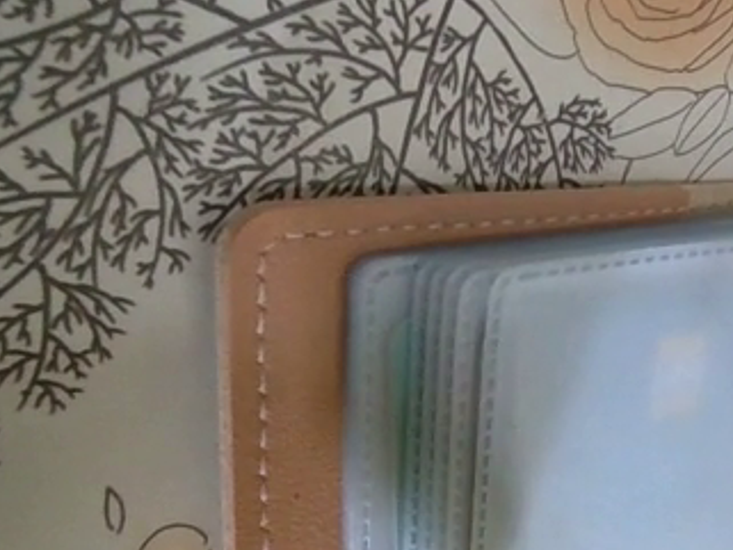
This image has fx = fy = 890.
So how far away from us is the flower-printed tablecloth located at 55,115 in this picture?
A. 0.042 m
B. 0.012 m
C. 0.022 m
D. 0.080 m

D.

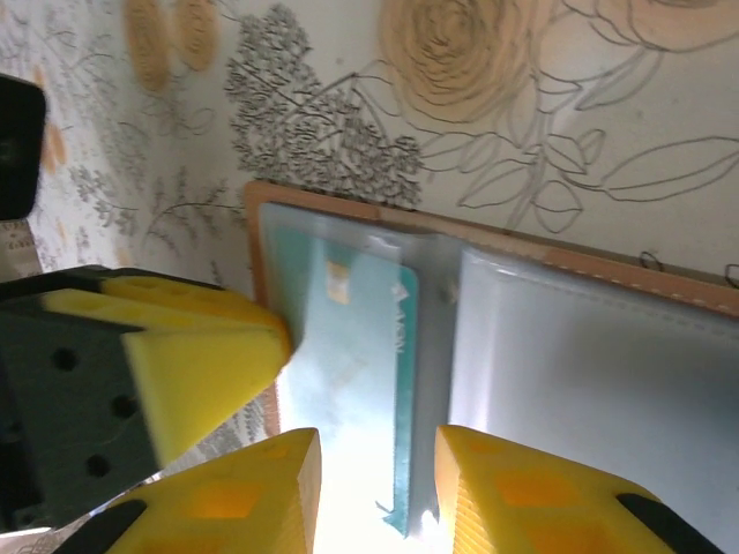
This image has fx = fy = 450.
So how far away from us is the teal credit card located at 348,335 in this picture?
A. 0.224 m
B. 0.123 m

B.

